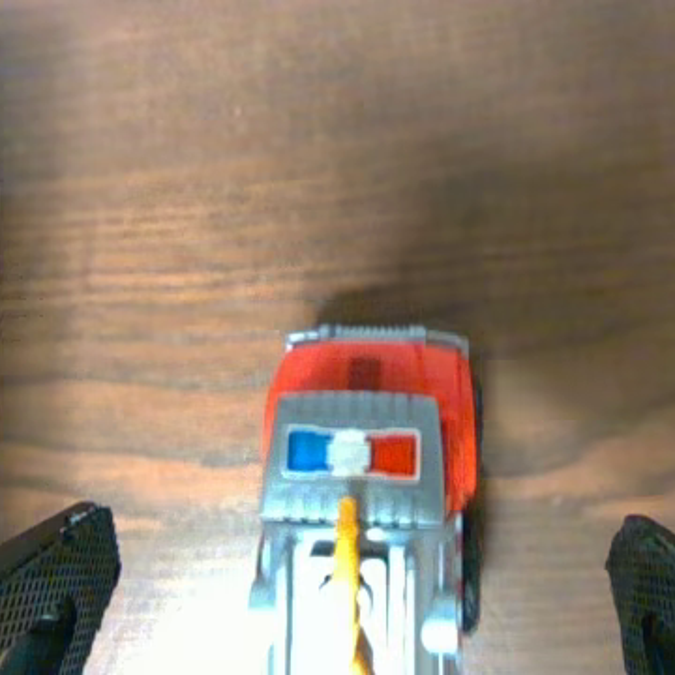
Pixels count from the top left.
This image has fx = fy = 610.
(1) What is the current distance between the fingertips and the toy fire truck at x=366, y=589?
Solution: 4.0 centimetres
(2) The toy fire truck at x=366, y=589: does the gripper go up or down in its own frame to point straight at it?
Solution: down
